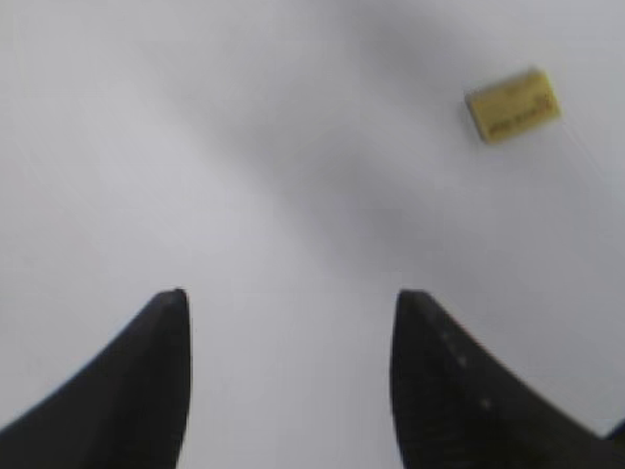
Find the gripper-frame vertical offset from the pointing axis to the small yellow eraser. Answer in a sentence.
In the gripper's own frame, the small yellow eraser's up/down displacement from the approach line is 0.1 cm up.

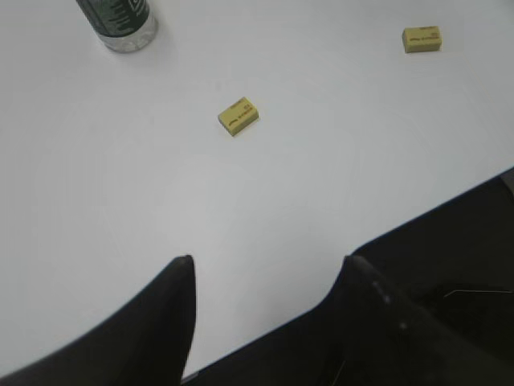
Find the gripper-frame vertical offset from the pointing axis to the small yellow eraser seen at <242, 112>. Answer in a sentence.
In the gripper's own frame, the small yellow eraser seen at <242, 112>'s up/down displacement from the approach line is 0.3 cm up.

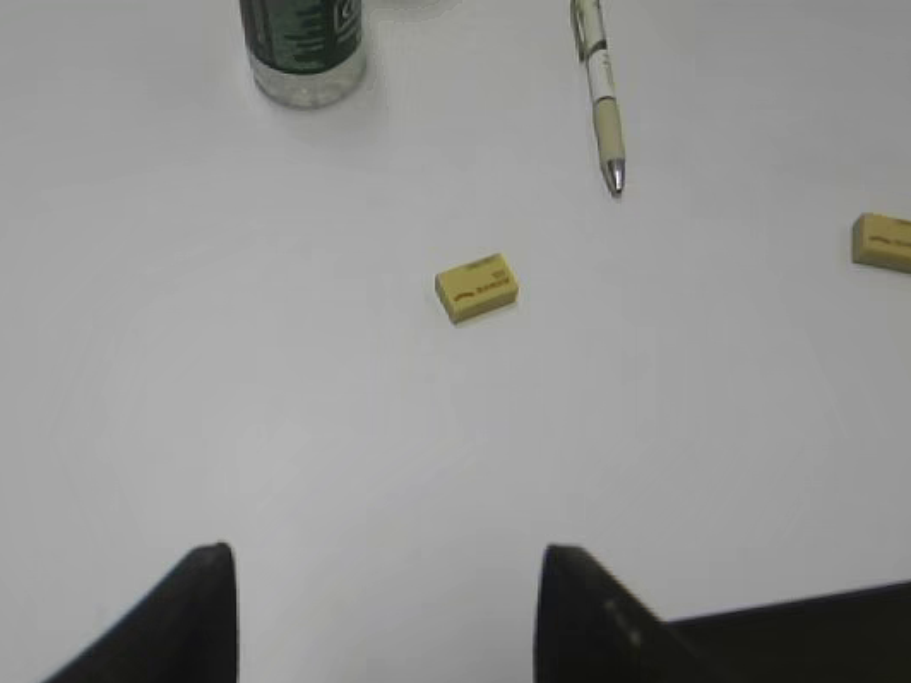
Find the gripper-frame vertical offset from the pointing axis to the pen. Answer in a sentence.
In the gripper's own frame, the pen's up/down displacement from the approach line is 8.3 cm up.

